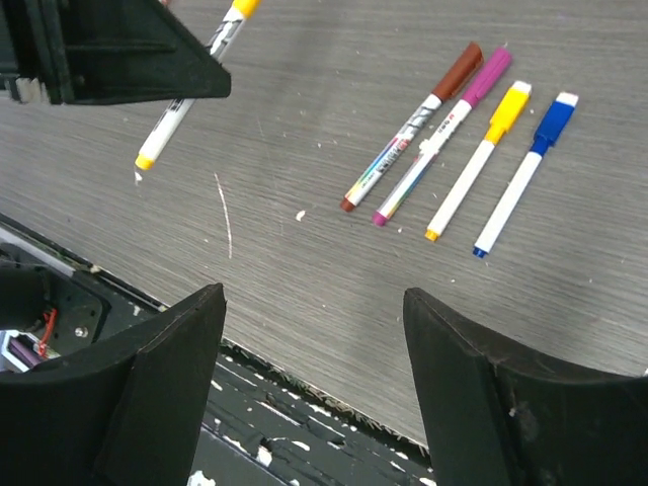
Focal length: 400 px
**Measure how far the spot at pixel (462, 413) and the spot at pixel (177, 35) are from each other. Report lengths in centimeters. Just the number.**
20.0

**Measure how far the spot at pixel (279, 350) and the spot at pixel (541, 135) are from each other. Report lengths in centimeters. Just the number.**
23.0

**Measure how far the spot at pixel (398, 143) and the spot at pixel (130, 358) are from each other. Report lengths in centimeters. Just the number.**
23.9

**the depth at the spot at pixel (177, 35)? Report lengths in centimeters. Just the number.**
19.1

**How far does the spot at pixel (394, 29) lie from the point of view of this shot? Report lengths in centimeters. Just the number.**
29.9

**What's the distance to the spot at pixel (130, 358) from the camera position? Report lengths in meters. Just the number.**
0.079

